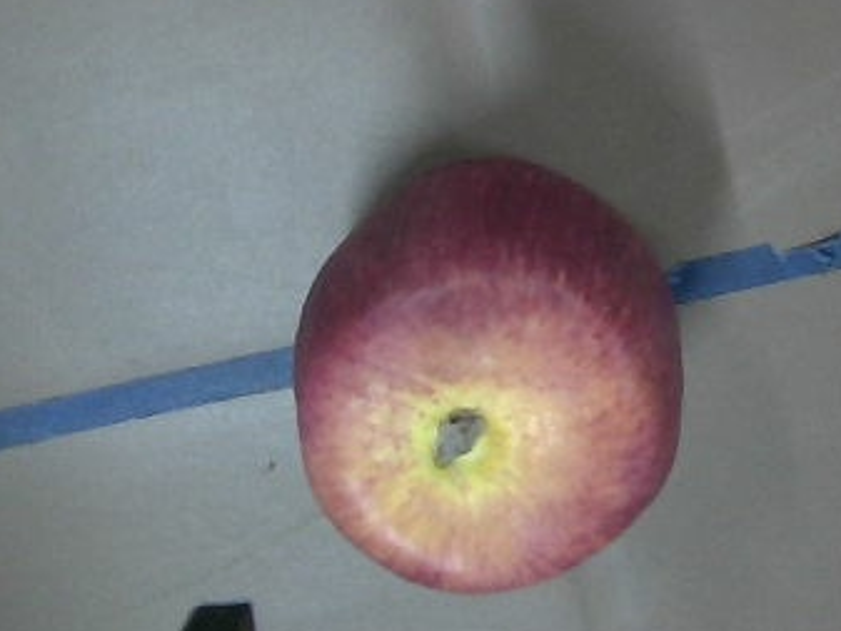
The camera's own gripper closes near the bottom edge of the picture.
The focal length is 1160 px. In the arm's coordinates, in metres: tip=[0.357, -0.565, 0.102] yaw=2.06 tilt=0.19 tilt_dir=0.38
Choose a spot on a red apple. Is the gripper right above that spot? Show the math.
Red apple: at (487, 337)
Spot straight below the gripper: (590, 477)
Offset right in the image: about -0.017 m
Offset up in the image: about 0.026 m
Image right, in the arm's axes = (cos(yaw), sin(yaw)) = (cos(2.06), sin(2.06)) = (-0.470, 0.883)
Image up, in the arm's axes = (-sin(yaw), cos(yaw)) = (-0.883, -0.470)
Move = offset right * image right + offset up * image up = -0.017 * (-0.470, 0.883) + 0.026 * (-0.883, -0.470) = (-0.015, -0.027) m
Target = tip + move = (0.357, -0.565) + (-0.015, -0.027) = (0.342, -0.592) m
Distance to move = sqrt((-0.015)^2 + (-0.027)^2) = 0.031 m
Lined up (within 0.02 m)? 0.031 >= 0.02, so no
